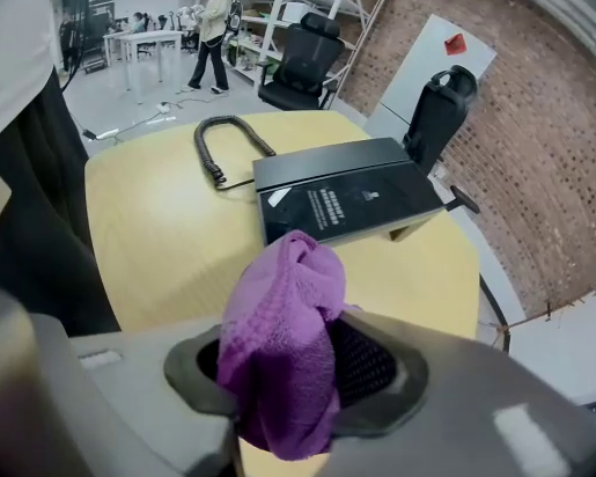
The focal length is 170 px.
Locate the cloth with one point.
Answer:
[282, 336]

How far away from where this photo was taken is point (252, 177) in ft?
0.67

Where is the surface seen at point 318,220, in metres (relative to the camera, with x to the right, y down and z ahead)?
(0.018, -0.016, 0.151)

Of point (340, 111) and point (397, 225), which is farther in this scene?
point (340, 111)

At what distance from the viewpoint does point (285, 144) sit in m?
0.27

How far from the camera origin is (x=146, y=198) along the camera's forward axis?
0.14 m

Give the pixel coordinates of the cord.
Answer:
[201,144]

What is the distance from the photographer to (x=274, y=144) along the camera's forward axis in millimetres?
258

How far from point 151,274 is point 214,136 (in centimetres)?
21.0

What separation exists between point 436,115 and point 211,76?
3030 millimetres

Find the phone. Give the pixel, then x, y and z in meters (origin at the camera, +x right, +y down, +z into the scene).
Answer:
(345, 204), at (0.044, -0.031, 0.155)

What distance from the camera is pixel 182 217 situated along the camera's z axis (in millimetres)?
151

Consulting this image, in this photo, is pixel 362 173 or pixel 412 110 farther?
pixel 412 110

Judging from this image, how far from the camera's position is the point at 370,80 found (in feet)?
4.68

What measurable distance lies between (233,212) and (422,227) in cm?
33.3

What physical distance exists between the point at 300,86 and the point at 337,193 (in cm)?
170.6

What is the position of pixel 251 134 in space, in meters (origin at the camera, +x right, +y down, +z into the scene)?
(-0.070, -0.156, 0.232)

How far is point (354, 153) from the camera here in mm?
178

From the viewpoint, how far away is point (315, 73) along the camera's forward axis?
1.13 metres

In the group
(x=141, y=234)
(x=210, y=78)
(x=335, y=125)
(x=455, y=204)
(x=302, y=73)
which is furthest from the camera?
(x=210, y=78)
